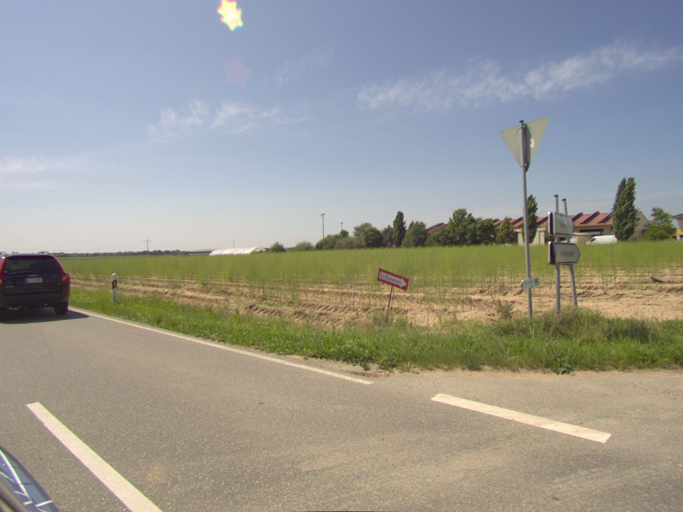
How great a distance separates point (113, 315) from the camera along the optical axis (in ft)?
39.5

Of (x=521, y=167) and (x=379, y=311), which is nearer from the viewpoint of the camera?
(x=521, y=167)

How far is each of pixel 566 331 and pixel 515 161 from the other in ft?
8.60

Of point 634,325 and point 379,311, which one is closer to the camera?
point 634,325

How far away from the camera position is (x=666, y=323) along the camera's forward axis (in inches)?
286

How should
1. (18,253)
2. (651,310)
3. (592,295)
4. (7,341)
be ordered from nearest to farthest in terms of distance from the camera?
1. (7,341)
2. (651,310)
3. (18,253)
4. (592,295)

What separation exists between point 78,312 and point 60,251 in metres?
1.61

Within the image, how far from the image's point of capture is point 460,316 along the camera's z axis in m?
10.2

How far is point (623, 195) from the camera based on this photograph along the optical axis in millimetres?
75370

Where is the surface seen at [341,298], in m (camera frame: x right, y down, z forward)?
(0.00, 1.54, 16.03)

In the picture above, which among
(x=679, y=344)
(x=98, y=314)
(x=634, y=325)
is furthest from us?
(x=98, y=314)

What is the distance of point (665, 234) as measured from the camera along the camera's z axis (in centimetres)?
7017

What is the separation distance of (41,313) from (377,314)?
807 cm

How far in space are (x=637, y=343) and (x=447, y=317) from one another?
15.7 ft

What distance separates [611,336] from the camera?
250 inches

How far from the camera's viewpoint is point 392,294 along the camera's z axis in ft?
47.5

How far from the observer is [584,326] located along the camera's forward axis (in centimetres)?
688

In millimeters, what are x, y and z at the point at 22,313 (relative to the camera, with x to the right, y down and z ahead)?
(-6988, 1229, 9437)

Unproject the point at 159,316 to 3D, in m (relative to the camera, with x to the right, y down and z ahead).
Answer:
(-4.47, 1.46, 10.55)

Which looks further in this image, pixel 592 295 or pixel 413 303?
pixel 413 303

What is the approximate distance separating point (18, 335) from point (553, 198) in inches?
425

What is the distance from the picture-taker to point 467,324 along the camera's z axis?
30.1 ft

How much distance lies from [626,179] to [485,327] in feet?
276
